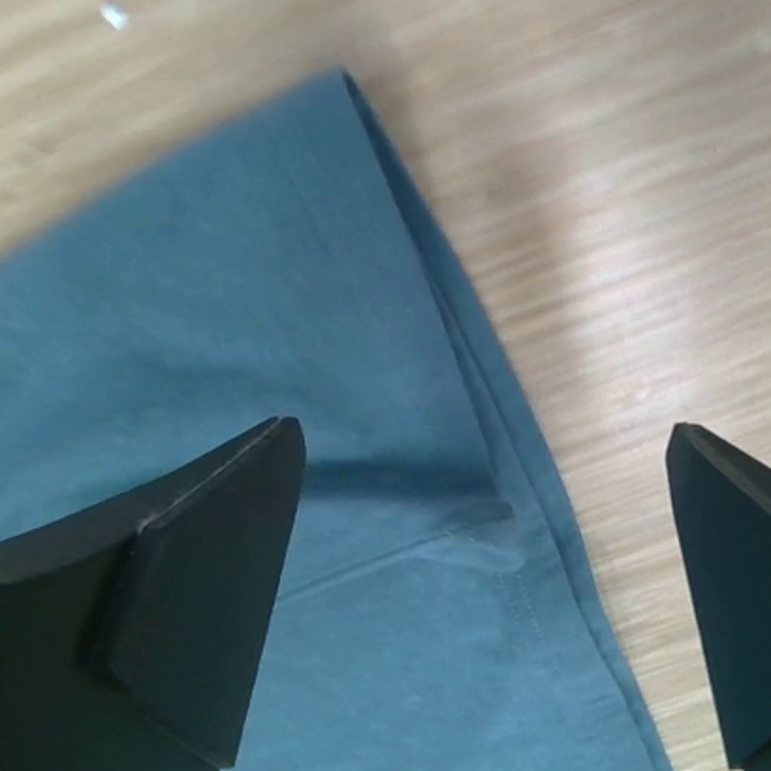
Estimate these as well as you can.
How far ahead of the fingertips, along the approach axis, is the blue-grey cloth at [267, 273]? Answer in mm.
69 mm
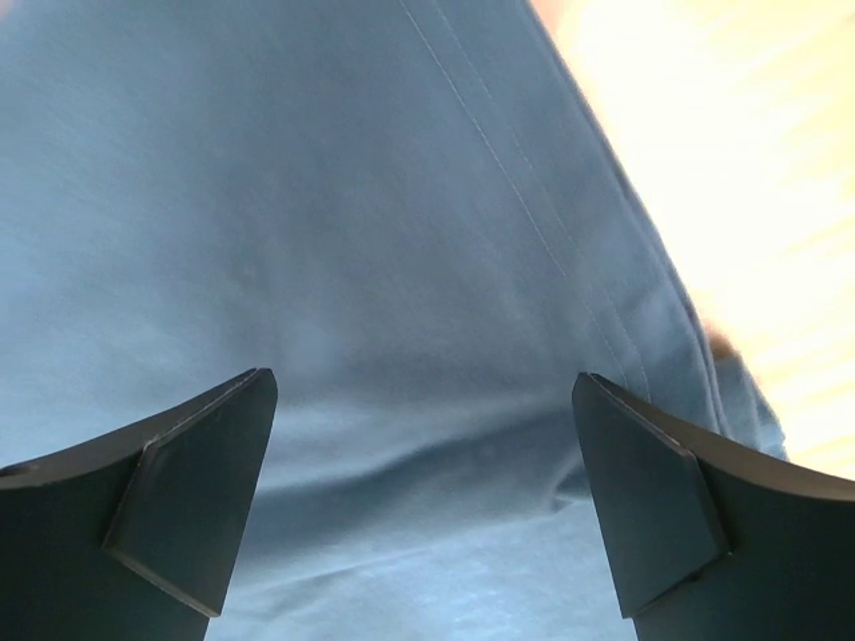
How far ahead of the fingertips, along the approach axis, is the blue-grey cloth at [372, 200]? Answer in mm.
32 mm
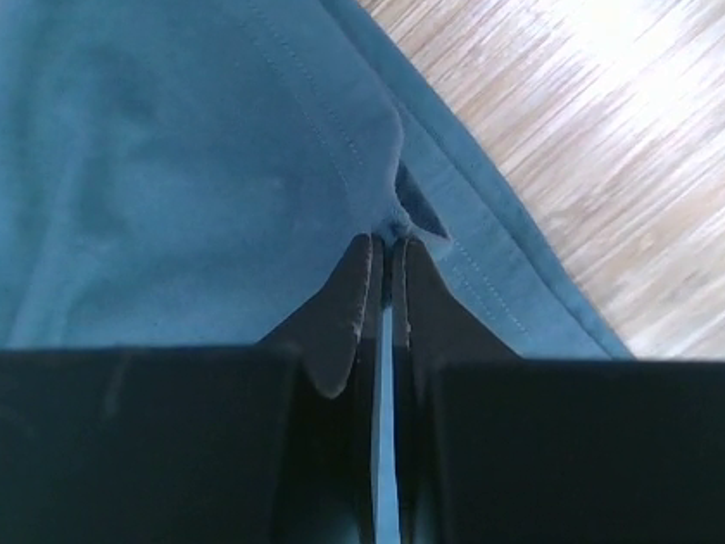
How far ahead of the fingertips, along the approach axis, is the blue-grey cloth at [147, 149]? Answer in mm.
42 mm
